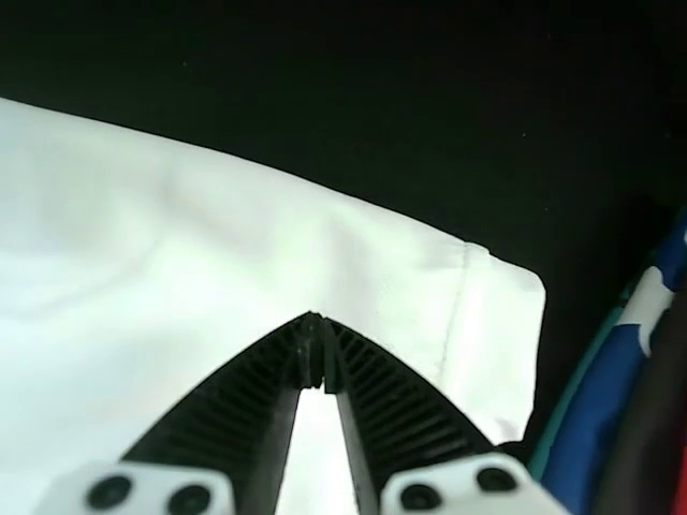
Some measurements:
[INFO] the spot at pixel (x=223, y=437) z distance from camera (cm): 8.8
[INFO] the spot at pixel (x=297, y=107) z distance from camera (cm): 15.7
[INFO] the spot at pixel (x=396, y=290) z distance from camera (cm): 16.4
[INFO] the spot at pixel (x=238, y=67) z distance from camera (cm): 15.3
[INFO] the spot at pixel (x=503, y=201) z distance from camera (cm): 16.7
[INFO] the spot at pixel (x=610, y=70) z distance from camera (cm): 16.7
